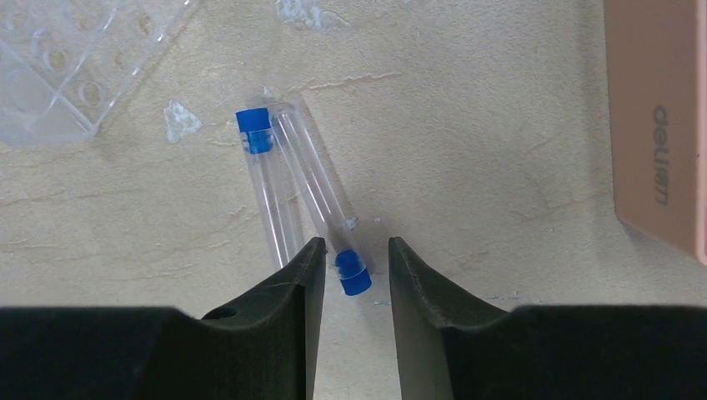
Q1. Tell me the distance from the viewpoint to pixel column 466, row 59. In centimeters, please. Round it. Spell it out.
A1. Fourteen centimetres.

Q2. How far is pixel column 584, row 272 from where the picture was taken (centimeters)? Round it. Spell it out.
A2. Fifteen centimetres.

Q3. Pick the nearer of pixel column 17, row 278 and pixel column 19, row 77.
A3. Pixel column 19, row 77.

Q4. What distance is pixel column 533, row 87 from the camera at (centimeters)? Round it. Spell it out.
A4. Thirteen centimetres.

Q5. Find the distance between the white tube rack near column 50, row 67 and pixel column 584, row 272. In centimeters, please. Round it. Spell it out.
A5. Twenty-five centimetres.

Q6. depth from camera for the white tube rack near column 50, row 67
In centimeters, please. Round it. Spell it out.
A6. Sixteen centimetres.

